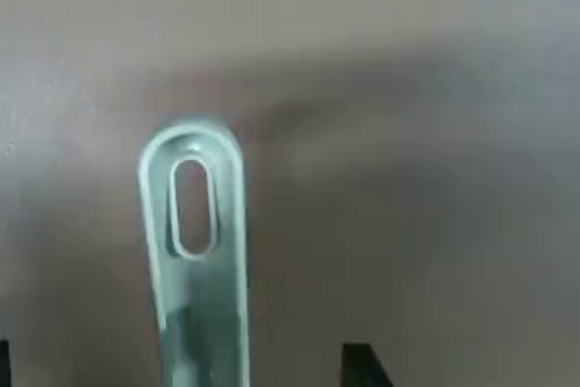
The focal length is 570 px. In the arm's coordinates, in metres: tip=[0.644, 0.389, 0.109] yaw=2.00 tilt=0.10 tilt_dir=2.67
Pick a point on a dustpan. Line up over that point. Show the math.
Dustpan: at (202, 291)
Where the gripper would land: (178, 309)
Gap right in the image ~ 0.008 m
Gap up in the image ~ 0.006 m
Image right, in the arm's axes = (cos(yaw), sin(yaw)) = (cos(2.00), sin(2.00)) = (-0.416, 0.909)
Image up, in the arm's axes = (-sin(yaw), cos(yaw)) = (-0.909, -0.416)
Move = gap right * image right + gap up * image up = 0.008 * (-0.416, 0.909) + 0.006 * (-0.909, -0.416) = (-0.009, 0.005) m
Target = tip + move = (0.644, 0.389) + (-0.009, 0.005) = (0.635, 0.394) m
Length of the move = sqrt((-0.009)**2 + 0.005**2) = 0.010 m
Already lined up (within 0.02 m)? 0.010 < 0.02, so yes
